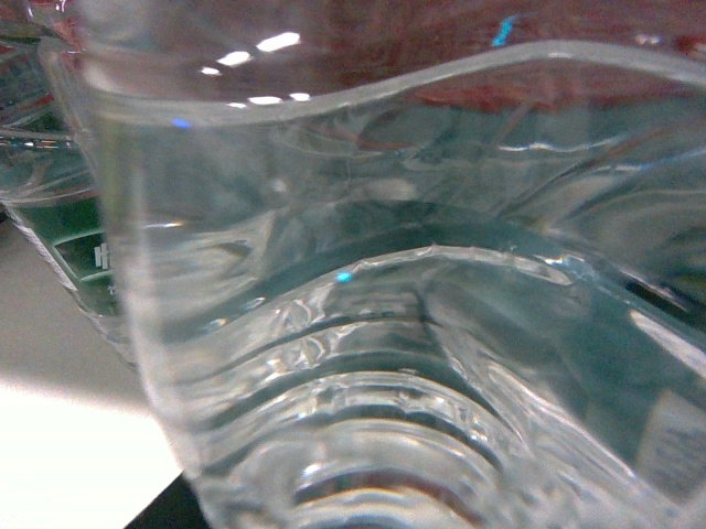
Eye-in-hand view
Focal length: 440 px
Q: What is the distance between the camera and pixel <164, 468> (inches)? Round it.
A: 7
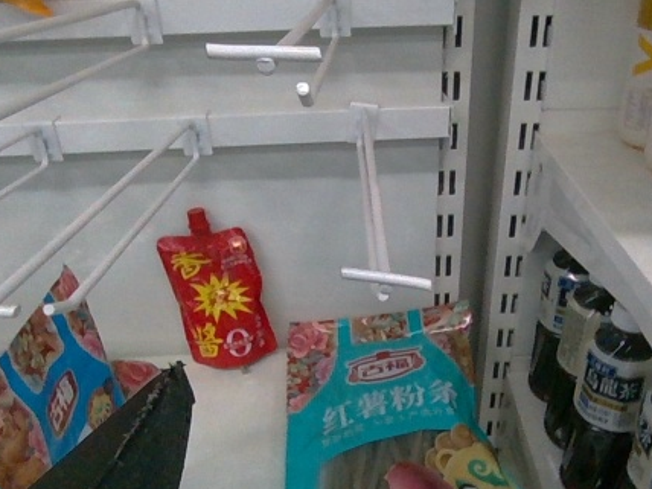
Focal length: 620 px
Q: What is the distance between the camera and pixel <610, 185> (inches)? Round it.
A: 18
